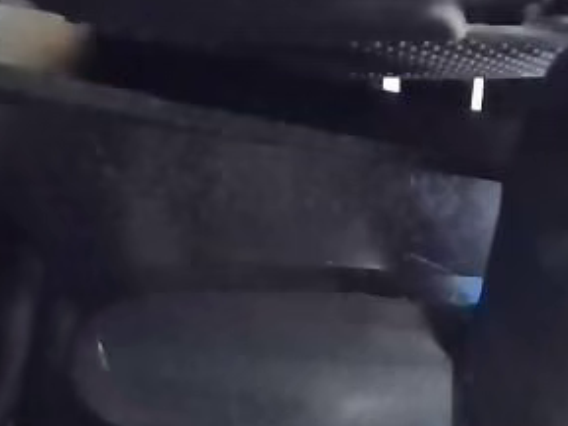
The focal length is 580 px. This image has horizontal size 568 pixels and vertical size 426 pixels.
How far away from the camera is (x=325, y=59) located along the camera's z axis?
79 millimetres

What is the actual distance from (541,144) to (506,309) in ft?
0.064

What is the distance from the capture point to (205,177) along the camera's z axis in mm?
103

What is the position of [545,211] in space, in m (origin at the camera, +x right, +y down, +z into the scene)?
(0.027, 0.000, 0.057)

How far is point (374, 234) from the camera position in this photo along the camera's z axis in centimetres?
10.5

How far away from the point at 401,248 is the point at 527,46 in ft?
0.153

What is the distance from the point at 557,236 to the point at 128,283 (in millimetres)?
85

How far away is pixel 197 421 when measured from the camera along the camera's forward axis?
0.432 feet

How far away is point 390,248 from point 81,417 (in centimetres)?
7.8

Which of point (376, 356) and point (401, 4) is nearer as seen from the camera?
point (401, 4)

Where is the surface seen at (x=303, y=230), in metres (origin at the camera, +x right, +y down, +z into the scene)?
(0.004, 0.003, 0.106)

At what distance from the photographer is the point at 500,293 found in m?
0.066

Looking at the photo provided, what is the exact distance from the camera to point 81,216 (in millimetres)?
110

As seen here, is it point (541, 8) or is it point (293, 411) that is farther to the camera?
point (293, 411)

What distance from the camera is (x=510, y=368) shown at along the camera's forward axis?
66 mm

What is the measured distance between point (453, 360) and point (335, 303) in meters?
0.026

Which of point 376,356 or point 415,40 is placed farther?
point 376,356

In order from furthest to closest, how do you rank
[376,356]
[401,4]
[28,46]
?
[376,356], [28,46], [401,4]

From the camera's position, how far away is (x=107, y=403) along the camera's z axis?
13.0 centimetres

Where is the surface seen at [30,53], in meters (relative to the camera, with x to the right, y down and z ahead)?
(-0.031, -0.019, 0.078)

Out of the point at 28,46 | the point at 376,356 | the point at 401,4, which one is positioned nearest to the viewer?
the point at 401,4

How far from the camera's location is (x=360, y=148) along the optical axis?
90mm

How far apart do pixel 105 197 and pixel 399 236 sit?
52mm
